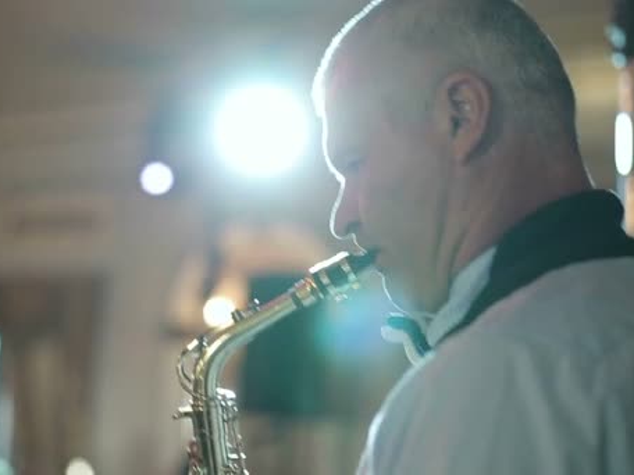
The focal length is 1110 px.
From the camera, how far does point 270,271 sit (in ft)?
19.4

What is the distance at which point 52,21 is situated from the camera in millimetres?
4950

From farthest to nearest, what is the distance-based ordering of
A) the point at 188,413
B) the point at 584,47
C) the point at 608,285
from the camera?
the point at 584,47
the point at 188,413
the point at 608,285

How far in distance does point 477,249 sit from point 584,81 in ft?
13.9

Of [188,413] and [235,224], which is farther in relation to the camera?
[235,224]

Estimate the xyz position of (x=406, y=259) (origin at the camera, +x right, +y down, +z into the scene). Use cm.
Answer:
(9, 2, 108)

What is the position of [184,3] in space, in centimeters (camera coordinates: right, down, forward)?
(-56, -98, 464)

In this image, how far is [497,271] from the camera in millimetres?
958

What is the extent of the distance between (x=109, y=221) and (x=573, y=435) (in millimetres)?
5641

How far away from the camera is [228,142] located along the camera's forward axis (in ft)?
17.0

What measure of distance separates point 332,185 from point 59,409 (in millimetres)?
2050

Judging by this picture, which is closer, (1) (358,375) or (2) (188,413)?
(2) (188,413)

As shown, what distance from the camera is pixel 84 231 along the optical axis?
6348 millimetres

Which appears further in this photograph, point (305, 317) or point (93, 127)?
point (93, 127)

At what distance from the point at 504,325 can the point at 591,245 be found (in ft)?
0.49

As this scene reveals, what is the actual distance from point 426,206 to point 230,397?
848 mm

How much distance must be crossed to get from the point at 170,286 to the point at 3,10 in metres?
1.83

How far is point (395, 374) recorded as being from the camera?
5.38 meters

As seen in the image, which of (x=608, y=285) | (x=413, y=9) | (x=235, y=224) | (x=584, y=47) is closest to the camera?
(x=608, y=285)

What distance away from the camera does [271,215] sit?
5.88 meters

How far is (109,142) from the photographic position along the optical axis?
6313 millimetres

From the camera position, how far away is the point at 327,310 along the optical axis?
526 cm

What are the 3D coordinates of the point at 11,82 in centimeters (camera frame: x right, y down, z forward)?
(-162, -82, 586)
